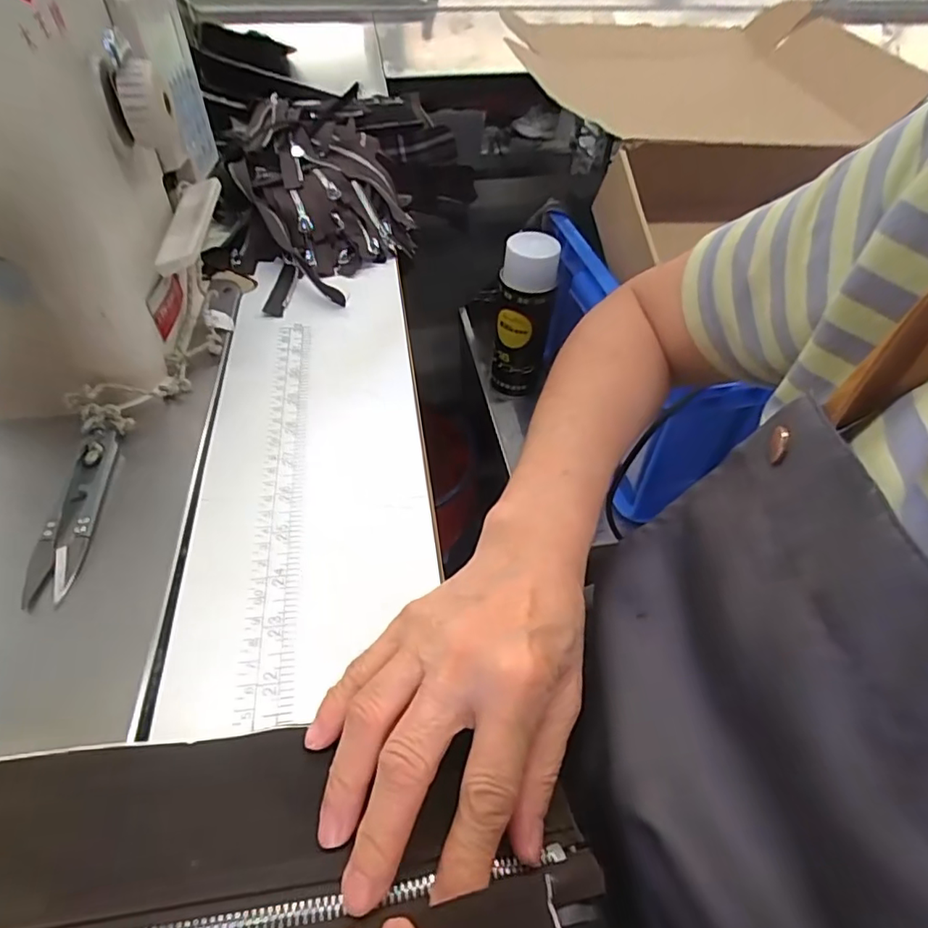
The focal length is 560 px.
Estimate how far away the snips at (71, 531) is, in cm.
27.9
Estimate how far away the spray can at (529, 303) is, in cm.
68.8
